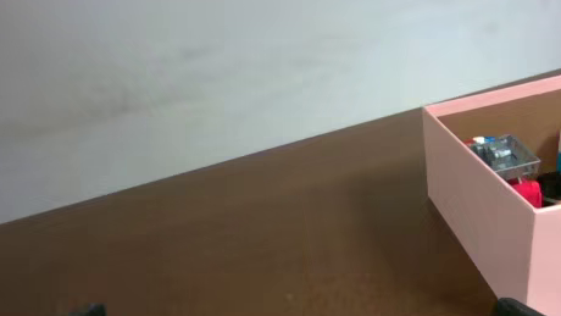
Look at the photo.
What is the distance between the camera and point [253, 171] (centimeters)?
58.5 centimeters.
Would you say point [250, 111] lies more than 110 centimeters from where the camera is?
Nope.
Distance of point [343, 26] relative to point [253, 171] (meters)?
Approximately 0.249 meters.
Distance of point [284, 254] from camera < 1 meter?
Yep.
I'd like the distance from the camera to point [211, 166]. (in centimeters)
Depth: 63.5 centimeters.
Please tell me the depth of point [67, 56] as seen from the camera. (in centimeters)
Approximately 55.7 centimeters.
